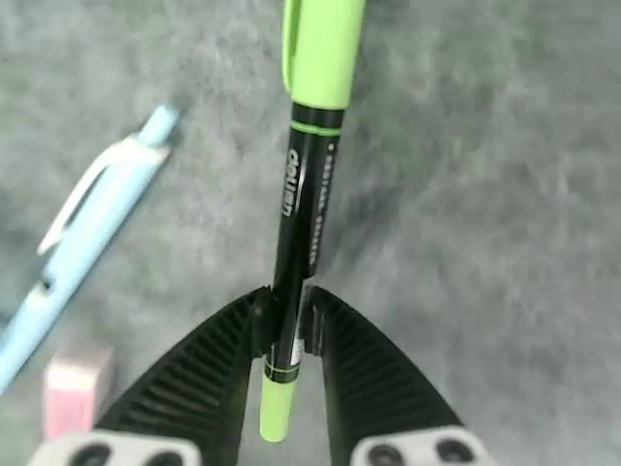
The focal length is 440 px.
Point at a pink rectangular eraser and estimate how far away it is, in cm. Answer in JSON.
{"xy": [71, 393], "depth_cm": 14.4}
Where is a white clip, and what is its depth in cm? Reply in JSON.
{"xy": [85, 183], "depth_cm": 11.6}
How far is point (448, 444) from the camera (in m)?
0.075
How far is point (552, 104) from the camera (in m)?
0.105
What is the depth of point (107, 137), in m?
0.116
